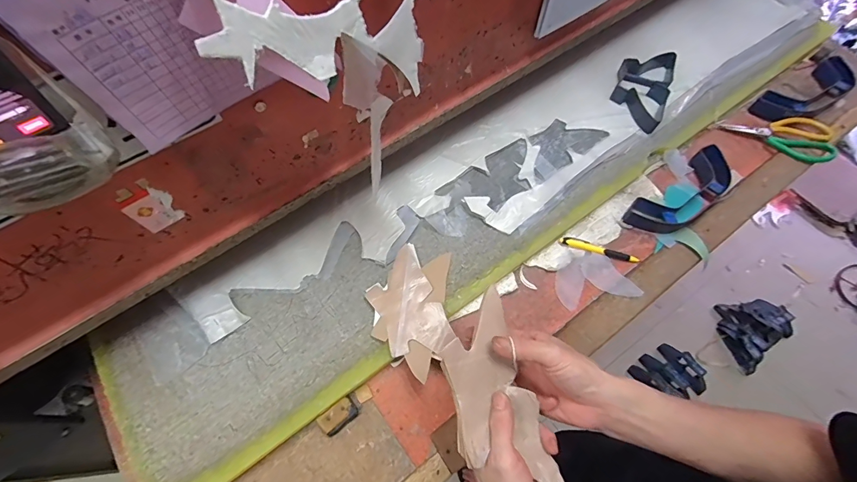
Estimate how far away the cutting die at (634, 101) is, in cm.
74.4
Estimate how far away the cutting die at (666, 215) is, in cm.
66.9
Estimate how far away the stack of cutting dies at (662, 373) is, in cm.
138.1
